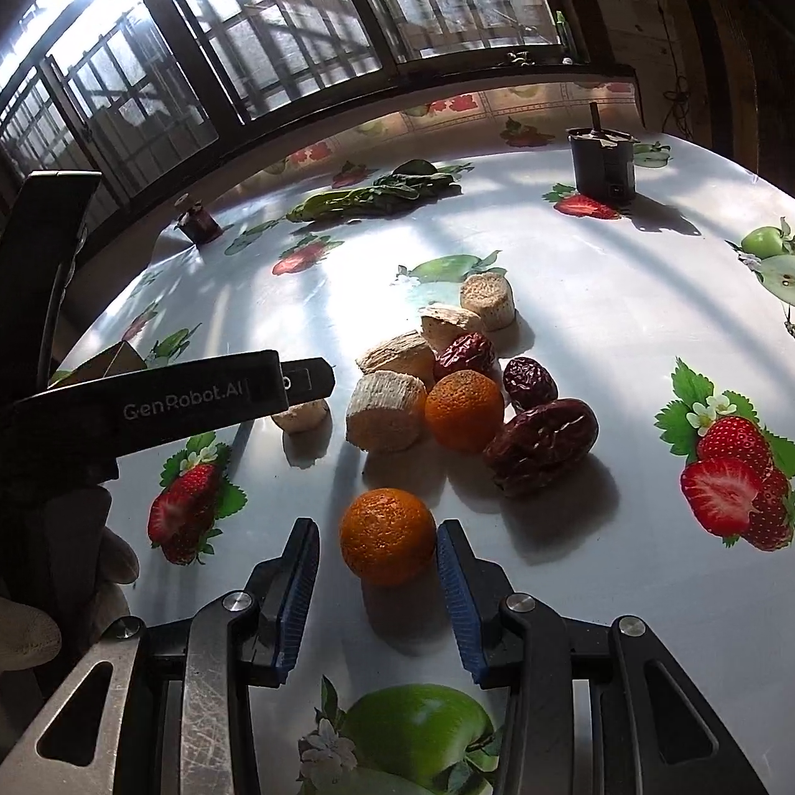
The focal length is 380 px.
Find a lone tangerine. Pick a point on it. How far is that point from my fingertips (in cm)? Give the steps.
Where the fingertips would meet: at (377, 534), depth ≈ 12.9 cm
Lone tangerine: at (388, 537), depth ≈ 11.4 cm
Forward = object depth - fingertip depth = 11.4 - 12.9 = -1.5 cm
Right of the fingertips ≈ 0.3 cm
Down from the fingertips ≈ -0.4 cm
Straight-line distance = √(forward² + right² + down²) = √((-1.5)² + 0.3² + (-0.4)²) = 1.6 cm
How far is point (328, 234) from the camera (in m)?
0.346
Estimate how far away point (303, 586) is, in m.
0.096
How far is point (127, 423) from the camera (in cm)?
7.5
